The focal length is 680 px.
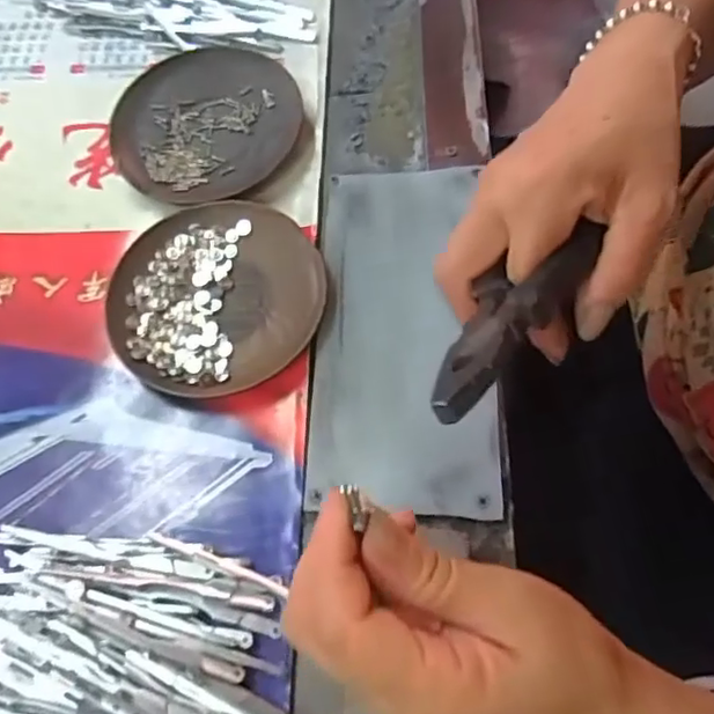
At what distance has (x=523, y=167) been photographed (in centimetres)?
26.9

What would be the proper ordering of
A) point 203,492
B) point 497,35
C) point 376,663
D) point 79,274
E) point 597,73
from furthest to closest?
point 497,35
point 79,274
point 203,492
point 597,73
point 376,663

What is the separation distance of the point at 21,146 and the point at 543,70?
94.2cm

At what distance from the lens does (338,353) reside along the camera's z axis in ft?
1.178

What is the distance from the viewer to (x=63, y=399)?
0.365m

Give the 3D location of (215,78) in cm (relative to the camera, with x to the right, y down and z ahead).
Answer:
(-9.0, -17.8, 43.8)

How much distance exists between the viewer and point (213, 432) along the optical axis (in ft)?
1.150

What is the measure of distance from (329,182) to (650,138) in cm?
18.9

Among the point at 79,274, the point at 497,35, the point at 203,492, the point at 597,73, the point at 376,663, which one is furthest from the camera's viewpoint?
the point at 497,35

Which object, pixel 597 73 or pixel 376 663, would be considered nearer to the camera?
pixel 376 663

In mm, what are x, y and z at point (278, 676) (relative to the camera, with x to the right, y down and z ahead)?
(-34, 140, 298)

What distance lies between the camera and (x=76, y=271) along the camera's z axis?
0.396 m

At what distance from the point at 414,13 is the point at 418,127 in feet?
0.326

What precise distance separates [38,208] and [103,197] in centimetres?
3.9

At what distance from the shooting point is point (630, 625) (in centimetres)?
57.1

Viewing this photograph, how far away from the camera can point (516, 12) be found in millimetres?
1161

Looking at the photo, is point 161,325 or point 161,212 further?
point 161,212

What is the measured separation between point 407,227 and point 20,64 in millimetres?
300

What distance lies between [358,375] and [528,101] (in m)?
0.917

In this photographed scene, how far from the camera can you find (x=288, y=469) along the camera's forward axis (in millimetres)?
338

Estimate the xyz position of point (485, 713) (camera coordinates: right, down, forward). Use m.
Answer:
(0.038, 0.105, 0.199)

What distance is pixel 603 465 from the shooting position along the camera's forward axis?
2.181 feet
